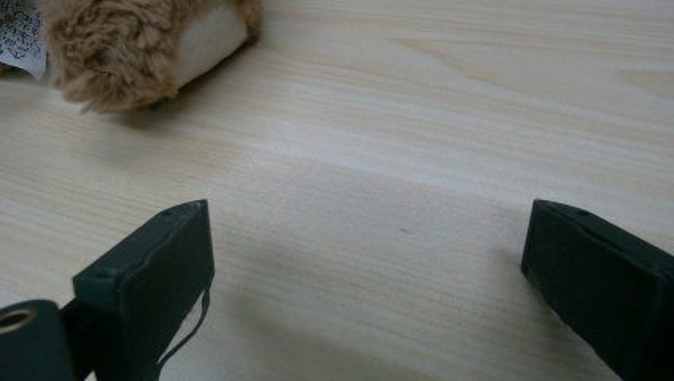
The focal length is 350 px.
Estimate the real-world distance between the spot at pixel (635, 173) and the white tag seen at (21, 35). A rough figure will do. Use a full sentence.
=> The segment joining the spot at pixel (635, 173) and the white tag seen at (21, 35) has a length of 10 inches.
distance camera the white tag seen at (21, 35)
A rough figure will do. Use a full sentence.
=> The distance from the camera to the white tag seen at (21, 35) comes out to 6 inches.
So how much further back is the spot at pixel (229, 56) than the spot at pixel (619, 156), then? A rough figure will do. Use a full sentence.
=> The front-to-back separation from the spot at pixel (619, 156) back to the spot at pixel (229, 56) is 2 inches.
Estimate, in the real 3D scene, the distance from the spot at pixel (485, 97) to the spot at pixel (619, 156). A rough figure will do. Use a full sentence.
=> The real-world distance between the spot at pixel (485, 97) and the spot at pixel (619, 156) is approximately 2 inches.
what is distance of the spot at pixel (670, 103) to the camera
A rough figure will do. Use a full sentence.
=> The range from the camera to the spot at pixel (670, 103) is 5 inches.
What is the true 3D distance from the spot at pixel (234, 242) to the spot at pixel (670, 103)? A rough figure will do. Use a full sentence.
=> The spot at pixel (670, 103) lies at a distance from the spot at pixel (234, 242) of about 6 inches.
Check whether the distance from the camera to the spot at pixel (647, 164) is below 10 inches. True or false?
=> True.
